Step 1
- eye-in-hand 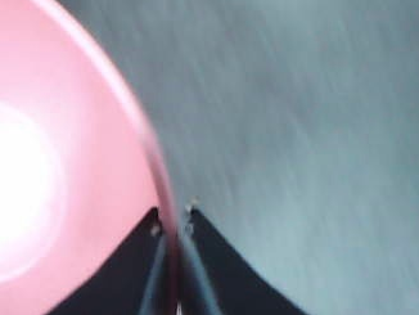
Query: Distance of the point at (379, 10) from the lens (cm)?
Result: 25.9cm
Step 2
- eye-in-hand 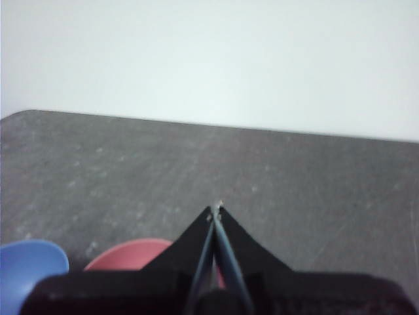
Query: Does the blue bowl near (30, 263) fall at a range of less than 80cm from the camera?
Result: yes
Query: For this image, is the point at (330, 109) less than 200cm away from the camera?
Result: yes
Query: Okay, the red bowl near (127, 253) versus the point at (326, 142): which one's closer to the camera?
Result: the red bowl near (127, 253)
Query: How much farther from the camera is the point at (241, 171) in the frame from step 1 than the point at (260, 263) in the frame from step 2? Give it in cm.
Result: 17.3cm
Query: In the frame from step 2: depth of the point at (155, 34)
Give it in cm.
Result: 75.9cm
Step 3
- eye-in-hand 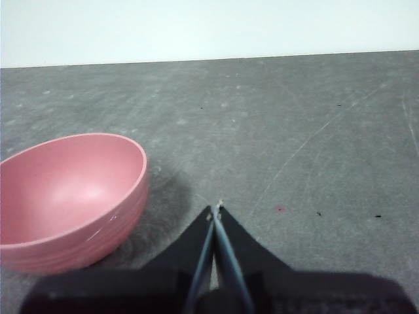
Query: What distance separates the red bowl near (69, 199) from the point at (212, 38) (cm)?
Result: 55.3cm
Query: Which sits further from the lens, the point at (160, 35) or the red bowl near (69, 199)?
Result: the point at (160, 35)
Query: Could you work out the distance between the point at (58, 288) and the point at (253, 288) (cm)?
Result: 3.9cm
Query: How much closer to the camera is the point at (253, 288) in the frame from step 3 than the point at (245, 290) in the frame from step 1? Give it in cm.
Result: 3.0cm
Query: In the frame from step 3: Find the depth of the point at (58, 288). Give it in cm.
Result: 5.3cm
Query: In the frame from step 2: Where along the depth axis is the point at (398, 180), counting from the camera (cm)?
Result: 60.4cm
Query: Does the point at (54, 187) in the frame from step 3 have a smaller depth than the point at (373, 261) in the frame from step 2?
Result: yes
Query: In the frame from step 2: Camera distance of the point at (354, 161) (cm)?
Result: 66.6cm
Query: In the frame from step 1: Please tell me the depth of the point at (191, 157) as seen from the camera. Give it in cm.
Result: 25.5cm
